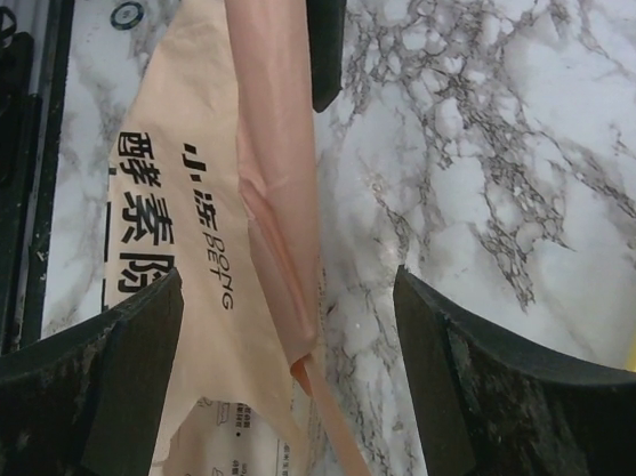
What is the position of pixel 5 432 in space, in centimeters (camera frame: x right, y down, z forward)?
(-4.4, 2.7, 6.2)

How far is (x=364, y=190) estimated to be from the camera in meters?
0.365

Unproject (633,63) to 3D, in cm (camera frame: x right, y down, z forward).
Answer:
(25.8, -14.3, 36.6)

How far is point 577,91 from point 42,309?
1.584 ft

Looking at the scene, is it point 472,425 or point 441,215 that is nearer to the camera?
point 472,425

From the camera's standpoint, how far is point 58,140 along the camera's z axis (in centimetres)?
44.2

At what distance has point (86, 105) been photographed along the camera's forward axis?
44.7cm

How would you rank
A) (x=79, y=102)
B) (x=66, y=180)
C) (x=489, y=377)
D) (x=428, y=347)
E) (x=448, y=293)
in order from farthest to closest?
(x=79, y=102) → (x=66, y=180) → (x=448, y=293) → (x=428, y=347) → (x=489, y=377)

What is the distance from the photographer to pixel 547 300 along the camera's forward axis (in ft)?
1.027

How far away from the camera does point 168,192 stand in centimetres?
17.5

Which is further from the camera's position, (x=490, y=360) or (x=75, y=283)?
(x=75, y=283)

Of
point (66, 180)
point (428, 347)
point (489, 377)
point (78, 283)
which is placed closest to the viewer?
point (489, 377)

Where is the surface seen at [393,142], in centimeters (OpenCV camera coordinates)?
(6.3, -8.1, 37.6)

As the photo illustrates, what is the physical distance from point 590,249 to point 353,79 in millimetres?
237

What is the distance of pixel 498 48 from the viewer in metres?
0.392

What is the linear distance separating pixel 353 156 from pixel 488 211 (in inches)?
4.55

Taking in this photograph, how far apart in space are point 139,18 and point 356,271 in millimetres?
376

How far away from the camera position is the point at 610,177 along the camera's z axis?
1.103 ft

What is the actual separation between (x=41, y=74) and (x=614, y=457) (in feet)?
1.899

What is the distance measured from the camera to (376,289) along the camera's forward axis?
1.098 ft

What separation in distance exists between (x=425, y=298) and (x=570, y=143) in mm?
301

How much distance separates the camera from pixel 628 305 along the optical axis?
304 mm

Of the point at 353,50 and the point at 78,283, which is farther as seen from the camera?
the point at 353,50
